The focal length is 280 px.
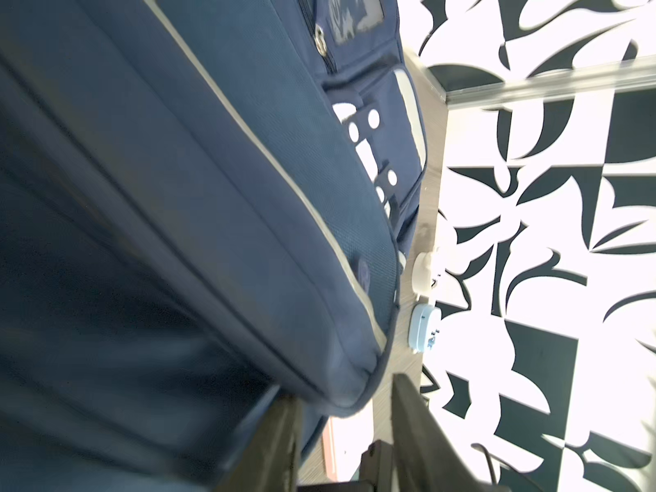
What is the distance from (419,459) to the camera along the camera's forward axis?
6.5 cm

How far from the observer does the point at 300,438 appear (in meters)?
0.085

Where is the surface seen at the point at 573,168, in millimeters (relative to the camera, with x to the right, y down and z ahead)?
(500, -147, 526)

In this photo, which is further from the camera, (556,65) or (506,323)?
(506,323)

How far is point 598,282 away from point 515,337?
0.622 ft

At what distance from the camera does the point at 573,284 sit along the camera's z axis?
21.01 inches

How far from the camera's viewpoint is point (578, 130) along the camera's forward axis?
1.699 feet

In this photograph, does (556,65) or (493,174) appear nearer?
(556,65)

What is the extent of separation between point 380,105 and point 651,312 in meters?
0.625

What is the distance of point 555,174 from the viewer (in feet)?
1.786

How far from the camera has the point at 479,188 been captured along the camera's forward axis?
63.8 cm

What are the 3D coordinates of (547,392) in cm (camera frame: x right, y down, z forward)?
(46.9, 29.1, 57.0)

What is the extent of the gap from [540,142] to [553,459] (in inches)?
24.80

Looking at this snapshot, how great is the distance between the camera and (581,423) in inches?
21.14

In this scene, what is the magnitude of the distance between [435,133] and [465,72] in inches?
5.01

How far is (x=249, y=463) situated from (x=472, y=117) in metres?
0.764

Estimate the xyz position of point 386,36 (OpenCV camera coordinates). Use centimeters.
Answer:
(5.0, -16.8, 22.8)

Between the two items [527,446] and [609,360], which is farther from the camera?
[527,446]

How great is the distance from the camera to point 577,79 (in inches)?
19.79

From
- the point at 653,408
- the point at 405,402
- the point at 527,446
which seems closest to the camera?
the point at 405,402

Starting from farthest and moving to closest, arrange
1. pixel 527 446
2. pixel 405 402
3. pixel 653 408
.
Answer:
1. pixel 527 446
2. pixel 653 408
3. pixel 405 402

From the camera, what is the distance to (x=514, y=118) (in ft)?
1.923

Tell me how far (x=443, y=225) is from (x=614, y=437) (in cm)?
50.1
